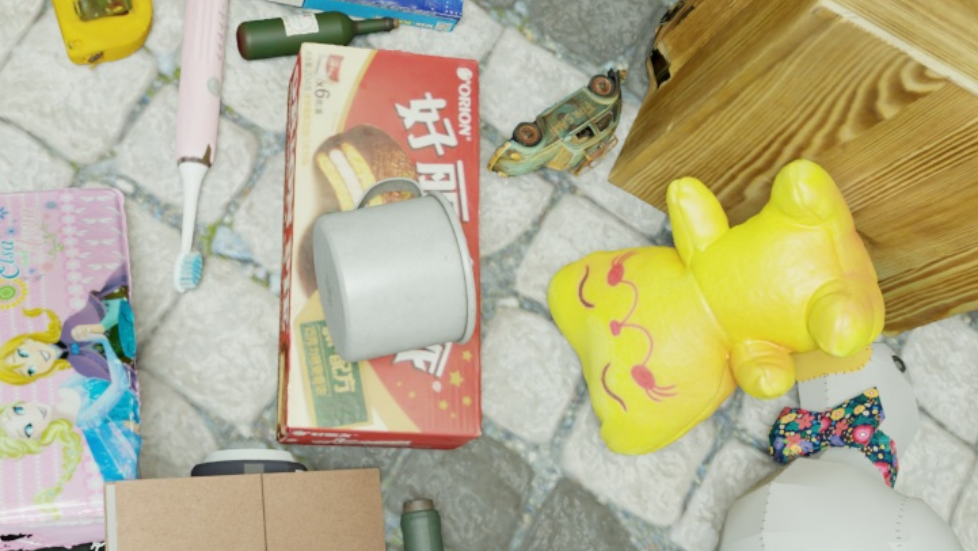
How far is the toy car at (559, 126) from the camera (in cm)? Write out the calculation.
Edges: (487, 169), (622, 83)
True size ~ 10.3 cm
Size in the image = sqrt((622 - 487)**2 + (169 - 83)**2) = 160 px
Focal length ~ 1240 px
Distance from the camera = focal length * true size / size in the image = 1240 * 10.3 / 160 = 79.8 cm
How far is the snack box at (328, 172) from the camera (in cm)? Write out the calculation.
Edges: (381, 49), (378, 446)
True size ~ 23.8 cm
Size in the image = sqrt((381 - 378)**2 + (446 - 49)**2) = 397 px
Distance from the camera = focal length * true size / size in the image = 1240 * 23.8 / 397 = 74.3 cm
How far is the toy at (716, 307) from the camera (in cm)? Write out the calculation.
Edges: (575, 354), (860, 237)
True size ~ 18.0 cm
Size in the image = sqrt((860 - 575)**2 + (354 - 237)**2) = 308 px
Distance from the camera = focal length * true size / size in the image = 1240 * 18.0 / 308 = 72.5 cm
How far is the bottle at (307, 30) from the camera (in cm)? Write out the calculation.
Edges: (236, 42), (399, 22)
True size ~ 10.5 cm
Size in the image = sqrt((399 - 236)**2 + (42 - 22)**2) = 164 px
Distance from the camera = focal length * true size / size in the image = 1240 * 10.5 / 164 = 79.4 cm
